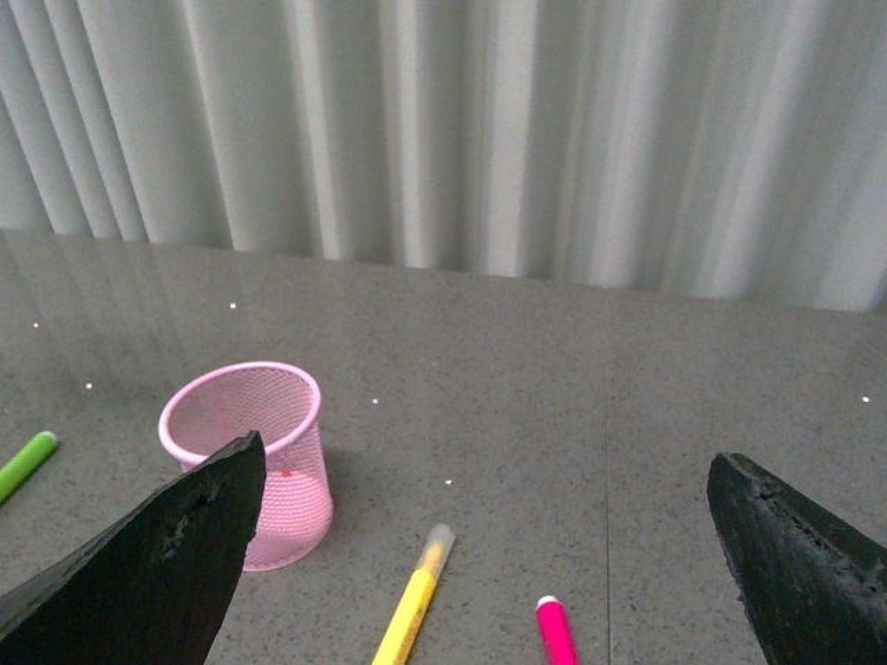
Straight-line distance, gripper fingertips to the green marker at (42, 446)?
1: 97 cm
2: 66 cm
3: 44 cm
3
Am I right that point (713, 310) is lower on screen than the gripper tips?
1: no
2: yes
1
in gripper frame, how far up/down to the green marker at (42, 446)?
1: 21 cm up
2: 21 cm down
2
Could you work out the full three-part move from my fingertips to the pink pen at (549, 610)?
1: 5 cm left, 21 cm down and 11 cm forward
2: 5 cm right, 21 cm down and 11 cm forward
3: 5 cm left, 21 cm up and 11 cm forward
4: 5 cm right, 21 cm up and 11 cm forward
2
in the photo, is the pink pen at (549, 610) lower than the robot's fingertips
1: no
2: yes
2
